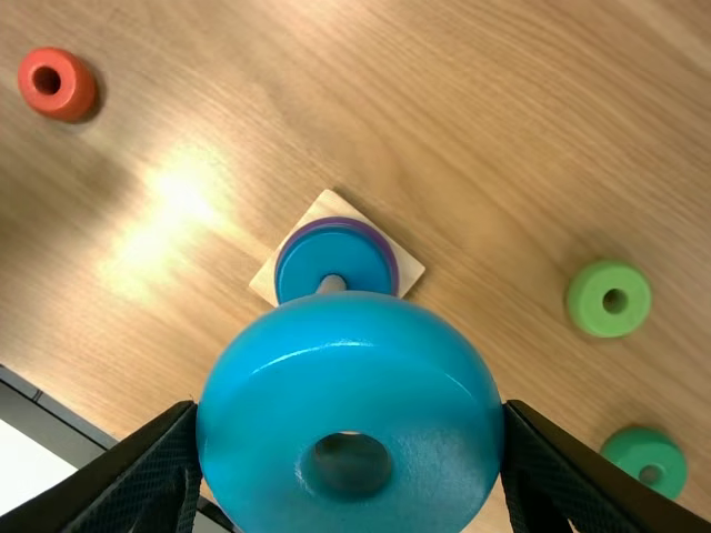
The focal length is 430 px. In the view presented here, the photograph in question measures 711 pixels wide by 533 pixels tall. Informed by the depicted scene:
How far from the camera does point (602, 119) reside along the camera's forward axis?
28.6 centimetres

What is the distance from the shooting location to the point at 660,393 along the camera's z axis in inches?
12.36

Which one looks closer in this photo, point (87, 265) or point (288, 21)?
point (288, 21)

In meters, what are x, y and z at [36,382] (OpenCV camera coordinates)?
(-0.230, 0.084, 0.314)

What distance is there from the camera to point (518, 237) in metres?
0.298

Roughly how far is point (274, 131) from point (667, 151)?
266 millimetres

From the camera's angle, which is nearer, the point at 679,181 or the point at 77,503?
the point at 77,503

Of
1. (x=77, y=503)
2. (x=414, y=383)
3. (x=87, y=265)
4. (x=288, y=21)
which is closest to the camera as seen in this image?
(x=77, y=503)

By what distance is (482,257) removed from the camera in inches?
11.82

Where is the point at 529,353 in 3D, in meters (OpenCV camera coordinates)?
(0.131, 0.062, 0.310)

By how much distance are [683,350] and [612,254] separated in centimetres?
9.1

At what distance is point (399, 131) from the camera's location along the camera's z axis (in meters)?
0.289

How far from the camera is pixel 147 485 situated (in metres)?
0.070

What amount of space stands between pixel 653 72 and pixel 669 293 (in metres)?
0.151

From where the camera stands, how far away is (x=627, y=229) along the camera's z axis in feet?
0.973

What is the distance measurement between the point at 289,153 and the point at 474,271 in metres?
0.151

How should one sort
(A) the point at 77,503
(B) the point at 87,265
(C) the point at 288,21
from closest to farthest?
(A) the point at 77,503
(C) the point at 288,21
(B) the point at 87,265

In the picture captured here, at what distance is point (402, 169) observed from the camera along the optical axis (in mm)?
292

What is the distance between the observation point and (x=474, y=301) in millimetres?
305

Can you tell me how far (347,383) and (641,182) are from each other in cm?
30.5

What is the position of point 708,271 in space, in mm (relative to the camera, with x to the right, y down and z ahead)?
(254, 2, 301)

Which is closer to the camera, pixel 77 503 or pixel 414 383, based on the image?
pixel 77 503

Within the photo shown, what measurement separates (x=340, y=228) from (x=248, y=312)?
0.346ft
